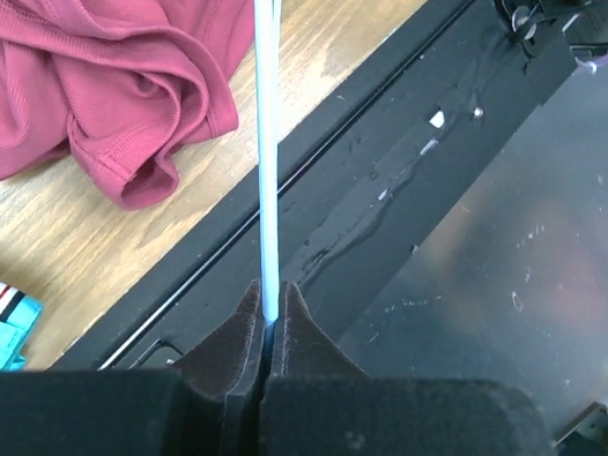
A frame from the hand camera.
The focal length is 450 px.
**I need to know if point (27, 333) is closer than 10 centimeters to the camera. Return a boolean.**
false

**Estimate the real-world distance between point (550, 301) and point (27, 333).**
48.8 centimeters

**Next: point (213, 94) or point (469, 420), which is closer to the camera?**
point (469, 420)

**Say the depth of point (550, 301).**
49.1 centimeters

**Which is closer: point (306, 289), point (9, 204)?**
point (9, 204)

